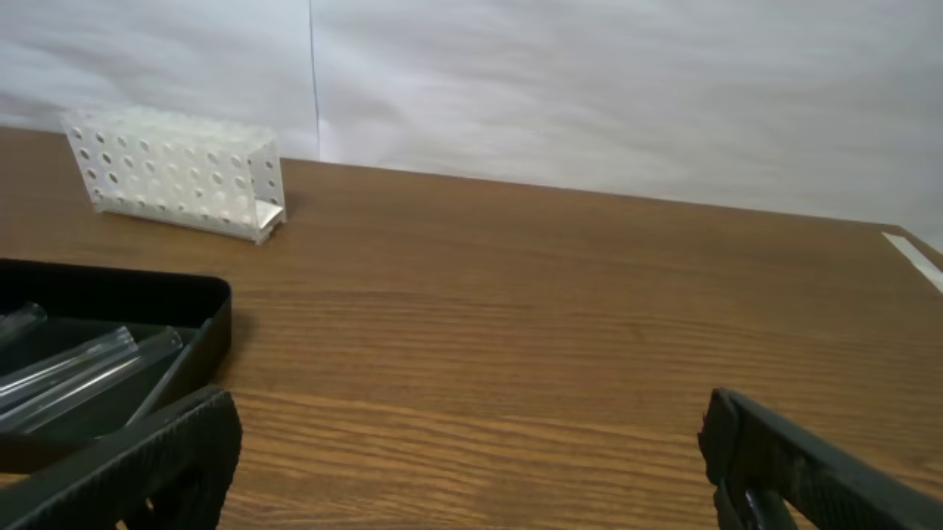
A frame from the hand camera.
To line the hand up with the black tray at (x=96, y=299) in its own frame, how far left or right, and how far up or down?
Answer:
The gripper should go 26.5 centimeters left and 10.4 centimeters down.
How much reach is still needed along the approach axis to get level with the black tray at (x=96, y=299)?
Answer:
20.7 centimeters ahead.
